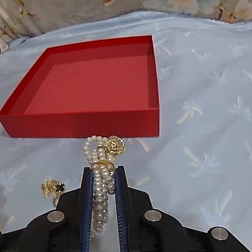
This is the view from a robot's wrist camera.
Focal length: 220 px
please estimate depth for the point at column 247, row 28
(1) 47.3 cm
(2) 66.6 cm
1
Let me check the distance from the point at column 200, row 242 to the point at column 200, row 221.
(1) 40.8 cm
(2) 25.4 cm
(3) 65.5 cm
(4) 15.8 cm
4
is the camera less than 4 cm away from the point at column 200, row 242
(1) No
(2) Yes
1
Which of the point at column 20, row 94 or the point at column 71, row 26 is the shorter distance from the camera?
(1) the point at column 20, row 94
(2) the point at column 71, row 26
1
